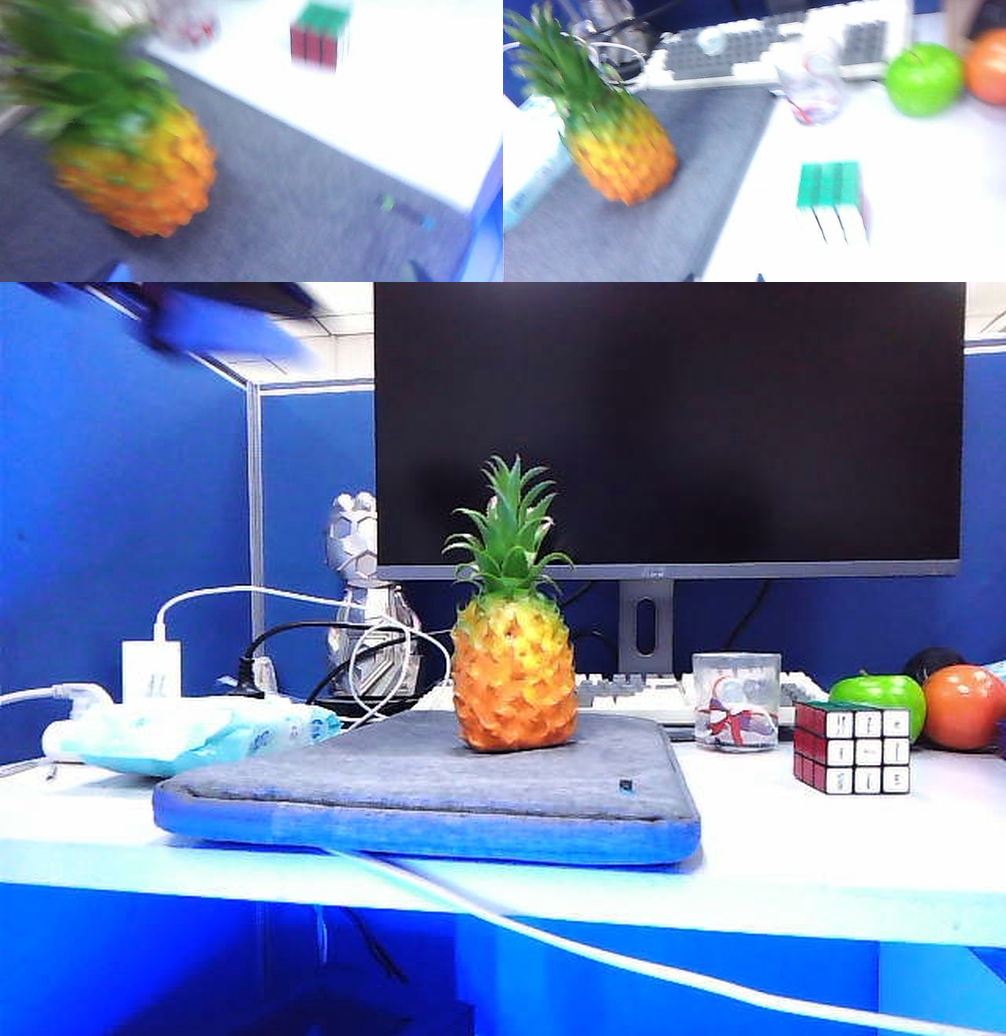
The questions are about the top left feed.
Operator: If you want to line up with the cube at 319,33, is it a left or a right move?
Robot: right
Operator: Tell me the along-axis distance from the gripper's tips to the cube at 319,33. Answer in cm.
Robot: 37.6
